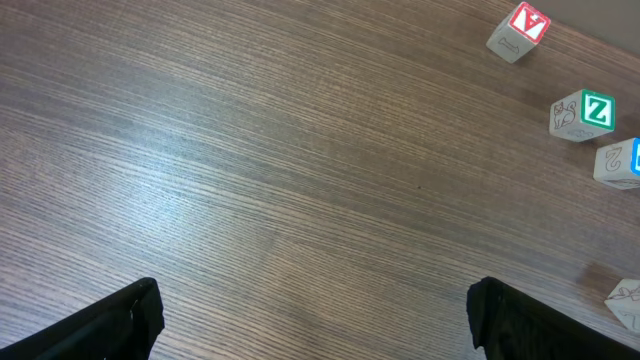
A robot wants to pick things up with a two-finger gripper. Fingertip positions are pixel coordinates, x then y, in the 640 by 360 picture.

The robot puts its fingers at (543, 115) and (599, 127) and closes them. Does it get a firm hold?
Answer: Yes

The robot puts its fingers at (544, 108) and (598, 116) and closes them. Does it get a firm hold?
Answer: Yes

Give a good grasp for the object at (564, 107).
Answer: [[547, 148], [584, 86]]

